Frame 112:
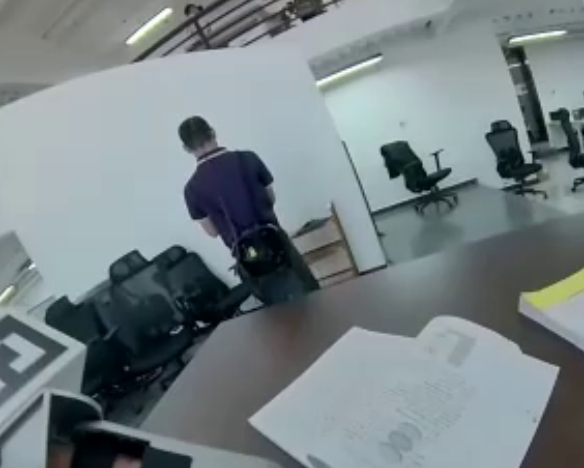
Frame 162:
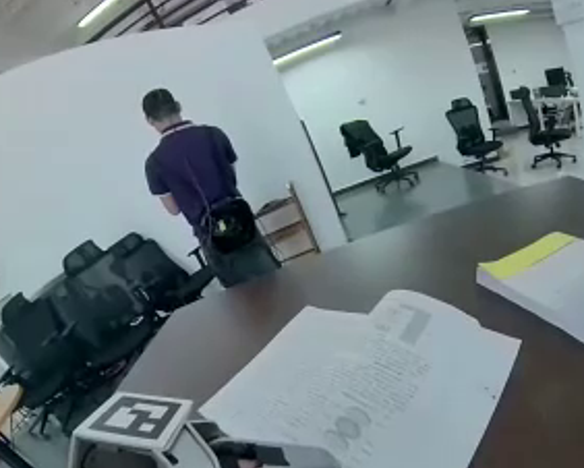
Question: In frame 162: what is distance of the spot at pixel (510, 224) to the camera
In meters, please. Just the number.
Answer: 0.55

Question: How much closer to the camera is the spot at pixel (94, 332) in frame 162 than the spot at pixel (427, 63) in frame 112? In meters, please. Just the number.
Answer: 2.34

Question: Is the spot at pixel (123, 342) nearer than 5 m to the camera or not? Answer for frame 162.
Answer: yes

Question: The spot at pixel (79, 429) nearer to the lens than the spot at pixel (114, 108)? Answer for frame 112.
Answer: yes

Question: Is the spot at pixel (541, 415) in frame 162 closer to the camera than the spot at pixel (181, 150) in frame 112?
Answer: yes

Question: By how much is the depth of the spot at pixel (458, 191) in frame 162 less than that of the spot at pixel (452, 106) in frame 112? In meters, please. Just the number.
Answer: 1.05

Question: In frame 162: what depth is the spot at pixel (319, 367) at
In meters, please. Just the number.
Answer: 0.38

